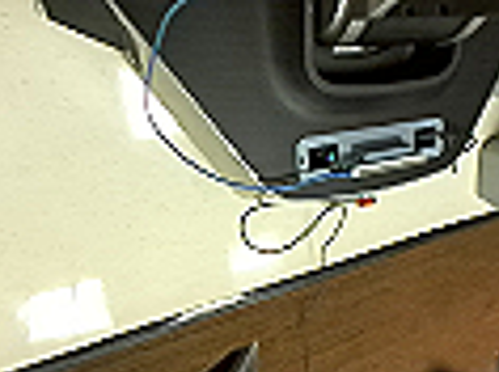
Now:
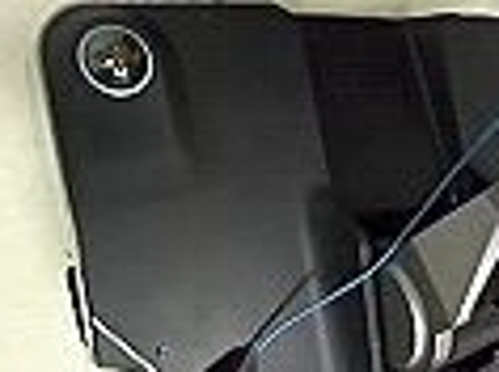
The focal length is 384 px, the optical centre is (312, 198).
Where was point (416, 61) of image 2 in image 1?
out of view
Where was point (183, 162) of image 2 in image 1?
out of view
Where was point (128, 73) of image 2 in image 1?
out of view
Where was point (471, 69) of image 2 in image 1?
out of view
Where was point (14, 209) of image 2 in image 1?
out of view
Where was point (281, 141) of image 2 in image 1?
out of view
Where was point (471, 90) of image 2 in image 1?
out of view
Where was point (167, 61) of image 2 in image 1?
out of view
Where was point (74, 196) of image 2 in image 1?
out of view
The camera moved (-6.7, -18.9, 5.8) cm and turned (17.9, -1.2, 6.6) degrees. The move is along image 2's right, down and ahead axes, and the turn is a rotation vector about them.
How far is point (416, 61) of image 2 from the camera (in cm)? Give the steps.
Match in image 1: out of view, so can't triangulate
Depth ~ 49.2 cm
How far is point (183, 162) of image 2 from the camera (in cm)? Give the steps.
Match in image 1: out of view, so can't triangulate
Depth ~ 32.5 cm
